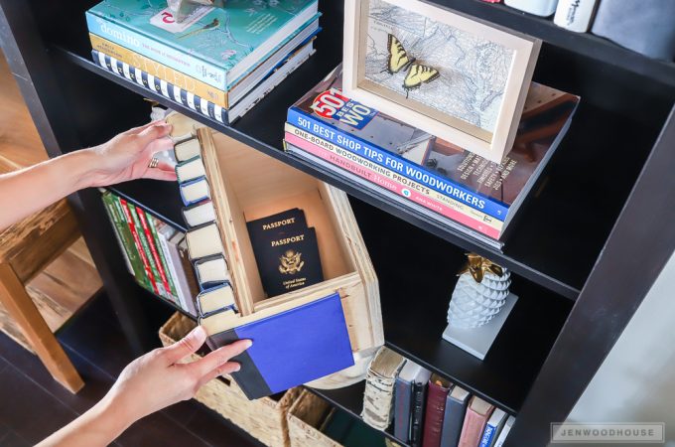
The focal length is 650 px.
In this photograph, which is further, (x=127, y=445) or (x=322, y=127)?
(x=127, y=445)

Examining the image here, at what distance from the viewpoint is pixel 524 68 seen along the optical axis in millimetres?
724

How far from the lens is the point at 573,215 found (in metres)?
0.93

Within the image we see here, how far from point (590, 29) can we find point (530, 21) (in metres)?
0.06

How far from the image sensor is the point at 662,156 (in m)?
0.63

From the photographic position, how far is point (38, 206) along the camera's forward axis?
1.16m

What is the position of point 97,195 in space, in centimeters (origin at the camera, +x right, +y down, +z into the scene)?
(-53, -6, 144)

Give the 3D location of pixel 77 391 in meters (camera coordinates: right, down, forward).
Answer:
(-0.75, 0.48, 1.86)

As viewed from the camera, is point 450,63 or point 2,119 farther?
point 2,119

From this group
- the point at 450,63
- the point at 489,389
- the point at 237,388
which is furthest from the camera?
the point at 237,388

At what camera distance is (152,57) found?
1014mm

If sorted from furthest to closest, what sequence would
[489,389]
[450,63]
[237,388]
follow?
1. [237,388]
2. [489,389]
3. [450,63]

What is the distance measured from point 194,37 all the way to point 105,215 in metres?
0.65

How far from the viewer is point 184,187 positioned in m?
1.07

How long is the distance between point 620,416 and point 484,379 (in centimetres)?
53

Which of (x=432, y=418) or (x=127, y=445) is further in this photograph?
(x=127, y=445)

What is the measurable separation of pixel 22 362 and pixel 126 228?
740mm

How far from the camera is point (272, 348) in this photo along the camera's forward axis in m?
1.07

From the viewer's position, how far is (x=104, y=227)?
152 cm

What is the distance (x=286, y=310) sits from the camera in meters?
1.00

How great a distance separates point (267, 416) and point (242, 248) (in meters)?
0.59

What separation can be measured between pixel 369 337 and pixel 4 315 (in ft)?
4.05

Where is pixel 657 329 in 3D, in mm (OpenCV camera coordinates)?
(599, 198, 1214)
